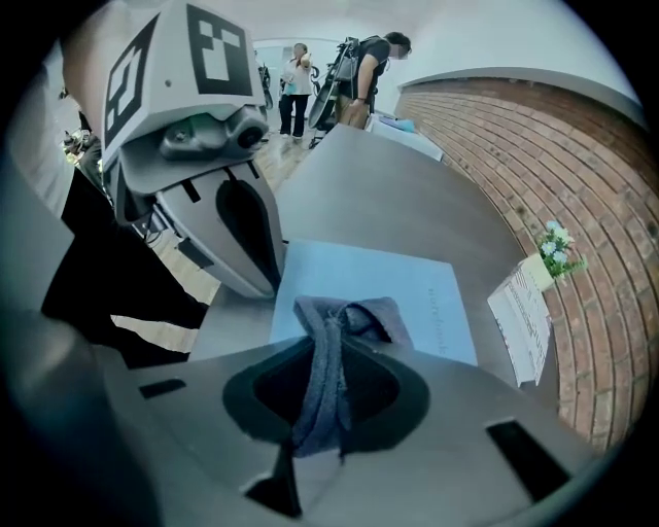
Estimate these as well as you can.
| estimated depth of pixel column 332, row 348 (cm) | 9.3 |
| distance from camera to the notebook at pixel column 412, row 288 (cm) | 15.7 |
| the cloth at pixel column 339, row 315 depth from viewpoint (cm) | 11.2 |
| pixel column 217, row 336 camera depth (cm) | 10.5 |
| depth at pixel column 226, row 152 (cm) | 7.8 |
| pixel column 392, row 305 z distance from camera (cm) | 12.2 |
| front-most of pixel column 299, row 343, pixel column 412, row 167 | pixel column 299, row 343 |
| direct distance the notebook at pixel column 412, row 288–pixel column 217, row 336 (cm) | 19.4 |
